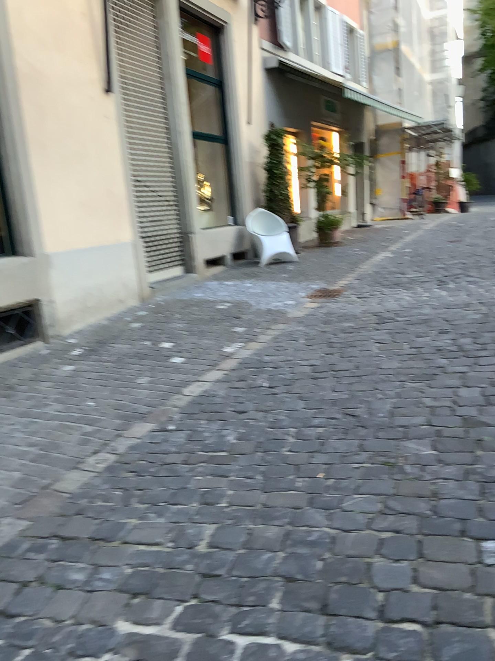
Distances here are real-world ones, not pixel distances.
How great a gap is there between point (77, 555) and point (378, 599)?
3.73ft

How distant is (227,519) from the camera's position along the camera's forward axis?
2.15m

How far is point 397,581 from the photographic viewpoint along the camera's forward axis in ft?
5.53

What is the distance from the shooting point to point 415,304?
4.91m

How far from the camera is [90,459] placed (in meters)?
2.84

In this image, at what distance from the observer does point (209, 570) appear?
1876 millimetres

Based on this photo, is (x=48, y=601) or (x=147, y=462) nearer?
(x=48, y=601)

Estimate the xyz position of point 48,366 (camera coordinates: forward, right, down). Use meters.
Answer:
(4.28, -1.54, 0.34)

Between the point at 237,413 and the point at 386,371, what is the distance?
970 mm

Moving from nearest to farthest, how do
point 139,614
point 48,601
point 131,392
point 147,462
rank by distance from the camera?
point 139,614 < point 48,601 < point 147,462 < point 131,392

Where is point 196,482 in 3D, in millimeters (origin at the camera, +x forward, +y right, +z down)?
(2473, -228, 720)

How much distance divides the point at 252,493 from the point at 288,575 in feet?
1.80

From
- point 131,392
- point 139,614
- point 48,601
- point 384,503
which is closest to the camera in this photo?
point 139,614

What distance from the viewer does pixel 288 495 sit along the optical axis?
2.24m

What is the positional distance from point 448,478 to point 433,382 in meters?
1.01

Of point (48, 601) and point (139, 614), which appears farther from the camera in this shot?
point (48, 601)

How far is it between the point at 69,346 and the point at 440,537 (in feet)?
12.1

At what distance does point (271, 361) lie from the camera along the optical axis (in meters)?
3.93

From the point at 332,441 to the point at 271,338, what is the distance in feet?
6.35

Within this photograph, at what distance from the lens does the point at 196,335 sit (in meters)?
4.77

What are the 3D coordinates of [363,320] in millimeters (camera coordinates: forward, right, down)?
(4633, 992, -26)

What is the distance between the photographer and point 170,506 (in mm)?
2316
